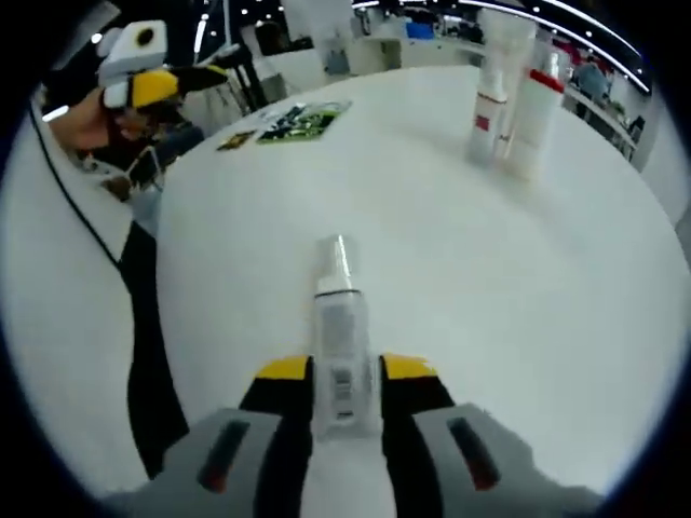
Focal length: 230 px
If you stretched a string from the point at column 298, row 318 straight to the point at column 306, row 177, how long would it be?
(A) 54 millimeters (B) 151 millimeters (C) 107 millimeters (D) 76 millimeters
(B) 151 millimeters
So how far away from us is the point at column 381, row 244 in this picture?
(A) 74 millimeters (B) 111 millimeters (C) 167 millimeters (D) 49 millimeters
(C) 167 millimeters
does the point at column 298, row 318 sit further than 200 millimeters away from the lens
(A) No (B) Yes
(A) No
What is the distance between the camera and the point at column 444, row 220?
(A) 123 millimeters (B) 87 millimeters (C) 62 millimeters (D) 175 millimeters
(D) 175 millimeters
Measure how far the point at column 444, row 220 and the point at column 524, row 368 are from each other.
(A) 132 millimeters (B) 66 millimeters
(A) 132 millimeters
